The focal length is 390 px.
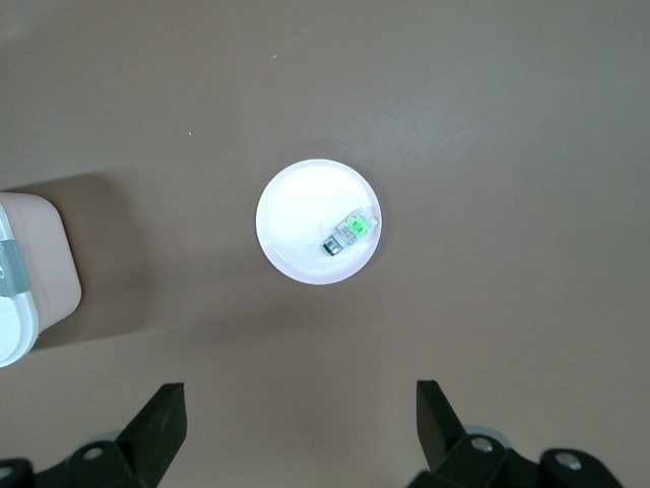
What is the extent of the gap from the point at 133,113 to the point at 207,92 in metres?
0.116

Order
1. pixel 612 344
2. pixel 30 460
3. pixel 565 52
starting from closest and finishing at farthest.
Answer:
pixel 565 52 → pixel 612 344 → pixel 30 460

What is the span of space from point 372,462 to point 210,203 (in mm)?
498

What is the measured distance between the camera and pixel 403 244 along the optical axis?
0.596m

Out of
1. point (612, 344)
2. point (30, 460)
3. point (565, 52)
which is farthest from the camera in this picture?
point (30, 460)

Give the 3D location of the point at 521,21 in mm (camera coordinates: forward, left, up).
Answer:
(544, -271, 313)

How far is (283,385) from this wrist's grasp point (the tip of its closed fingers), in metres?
0.506

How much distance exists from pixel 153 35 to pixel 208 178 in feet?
0.708

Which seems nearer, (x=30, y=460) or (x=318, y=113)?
(x=318, y=113)

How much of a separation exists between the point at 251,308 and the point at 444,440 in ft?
1.737

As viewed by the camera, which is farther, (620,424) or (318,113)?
(620,424)

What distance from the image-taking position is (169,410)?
13.3 centimetres

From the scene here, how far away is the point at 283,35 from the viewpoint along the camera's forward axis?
1.823ft

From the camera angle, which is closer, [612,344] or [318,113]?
[318,113]

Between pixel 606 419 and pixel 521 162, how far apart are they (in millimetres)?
440

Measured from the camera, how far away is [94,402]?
0.651 metres

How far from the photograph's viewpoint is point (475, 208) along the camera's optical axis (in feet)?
1.919

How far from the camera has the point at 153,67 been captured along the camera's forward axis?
0.567 m

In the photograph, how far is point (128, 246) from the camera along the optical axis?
60.8 centimetres

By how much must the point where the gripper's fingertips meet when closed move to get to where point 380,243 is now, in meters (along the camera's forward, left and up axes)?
(0.433, -0.091, 0.063)

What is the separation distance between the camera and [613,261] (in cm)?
59.0

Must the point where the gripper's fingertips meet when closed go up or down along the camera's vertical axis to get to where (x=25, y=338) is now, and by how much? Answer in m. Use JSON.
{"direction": "down", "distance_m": 0.053}

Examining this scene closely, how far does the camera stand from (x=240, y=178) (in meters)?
0.588

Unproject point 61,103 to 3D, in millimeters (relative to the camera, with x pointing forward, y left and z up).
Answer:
(577, 395, 211)

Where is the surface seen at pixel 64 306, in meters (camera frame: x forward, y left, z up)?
(0.559, 0.378, -0.087)

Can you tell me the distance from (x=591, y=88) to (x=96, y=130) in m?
0.723

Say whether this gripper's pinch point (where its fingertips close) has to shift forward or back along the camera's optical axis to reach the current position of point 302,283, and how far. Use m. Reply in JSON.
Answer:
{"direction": "forward", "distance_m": 0.446}
